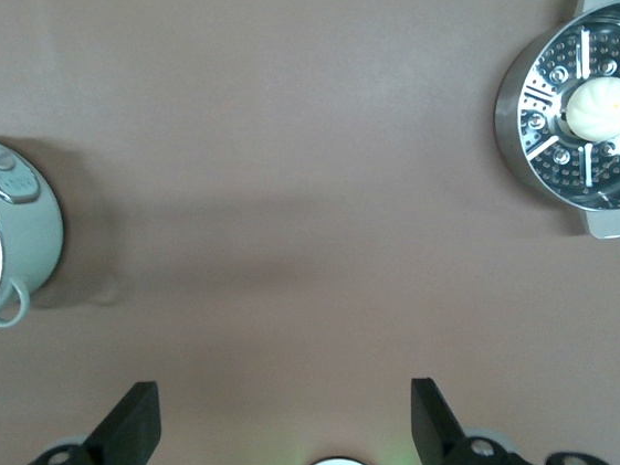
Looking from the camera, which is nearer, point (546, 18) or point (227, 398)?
point (546, 18)

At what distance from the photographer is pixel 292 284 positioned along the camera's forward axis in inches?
25.22

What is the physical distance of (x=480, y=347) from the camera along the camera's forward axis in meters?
0.643

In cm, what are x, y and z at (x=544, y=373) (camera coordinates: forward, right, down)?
(64.6, 35.9, 21.6)

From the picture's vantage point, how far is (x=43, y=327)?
27.04 inches

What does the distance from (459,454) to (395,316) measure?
1.808 feet

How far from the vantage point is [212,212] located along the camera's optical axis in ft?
2.044

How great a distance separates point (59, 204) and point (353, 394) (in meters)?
0.534

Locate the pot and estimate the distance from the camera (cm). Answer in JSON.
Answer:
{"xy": [20, 222], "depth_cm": 54.0}

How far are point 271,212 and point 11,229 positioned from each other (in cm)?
32.6

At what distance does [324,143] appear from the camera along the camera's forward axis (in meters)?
0.588

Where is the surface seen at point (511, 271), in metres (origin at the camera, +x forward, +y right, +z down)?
(0.612, 0.291, 0.056)

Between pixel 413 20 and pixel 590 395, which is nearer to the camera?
pixel 413 20

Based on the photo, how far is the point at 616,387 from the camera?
25.29 inches

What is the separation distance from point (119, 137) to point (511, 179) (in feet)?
1.806

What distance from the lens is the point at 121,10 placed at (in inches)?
22.29

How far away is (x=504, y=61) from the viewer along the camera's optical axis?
54.8 cm

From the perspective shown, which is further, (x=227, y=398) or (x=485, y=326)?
(x=227, y=398)
